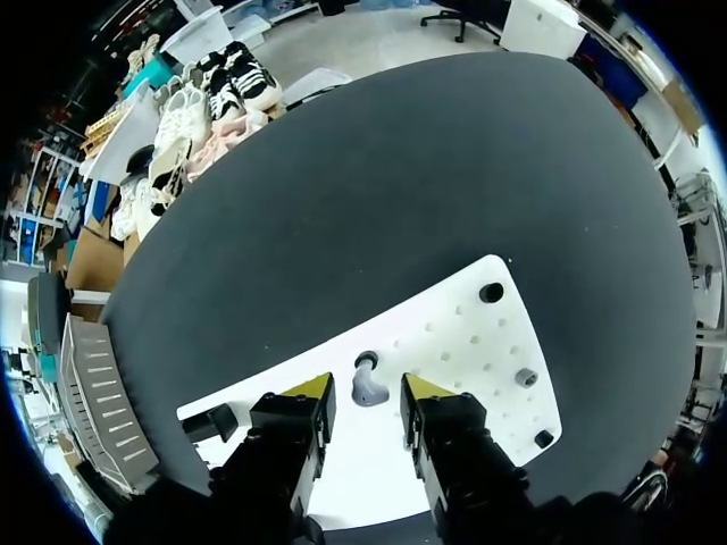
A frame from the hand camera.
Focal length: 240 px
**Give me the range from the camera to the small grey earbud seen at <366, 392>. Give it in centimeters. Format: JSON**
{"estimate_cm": 10.0}

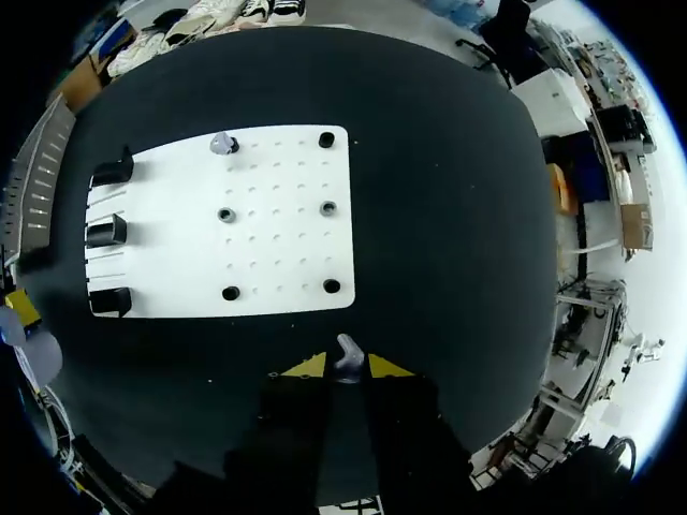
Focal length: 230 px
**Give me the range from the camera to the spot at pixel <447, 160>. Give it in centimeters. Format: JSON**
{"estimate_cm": 20.8}

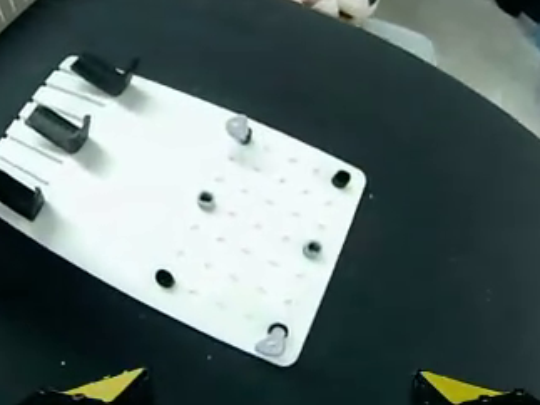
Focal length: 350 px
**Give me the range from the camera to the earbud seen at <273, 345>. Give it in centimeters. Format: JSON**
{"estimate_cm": 18.6}

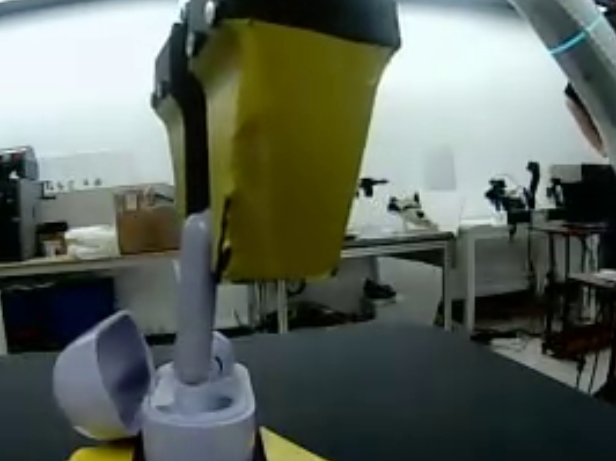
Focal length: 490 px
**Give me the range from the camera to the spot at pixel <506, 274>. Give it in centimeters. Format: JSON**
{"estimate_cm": 354.1}

